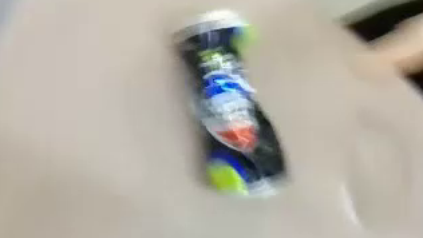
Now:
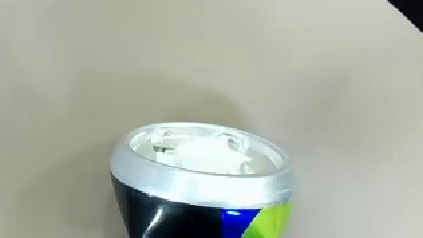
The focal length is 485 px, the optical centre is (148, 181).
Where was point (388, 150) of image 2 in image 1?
[301, 51]
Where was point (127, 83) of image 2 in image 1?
[189, 14]
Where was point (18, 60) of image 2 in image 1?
[142, 1]
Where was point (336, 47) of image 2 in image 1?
[271, 4]
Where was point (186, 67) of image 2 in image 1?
[212, 10]
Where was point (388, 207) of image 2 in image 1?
[307, 79]
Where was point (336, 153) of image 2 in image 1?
[278, 50]
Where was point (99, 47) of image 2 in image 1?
out of view
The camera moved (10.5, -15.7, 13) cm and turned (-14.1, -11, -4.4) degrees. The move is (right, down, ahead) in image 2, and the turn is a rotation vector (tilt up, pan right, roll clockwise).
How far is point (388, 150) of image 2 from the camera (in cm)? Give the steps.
In image 1: (301, 51)
Lens distortion: too large to triangulate
Depth ≈ 15.8 cm
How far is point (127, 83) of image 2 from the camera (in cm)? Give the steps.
In image 1: (189, 14)
Lens distortion: too large to triangulate
Depth ≈ 14.6 cm
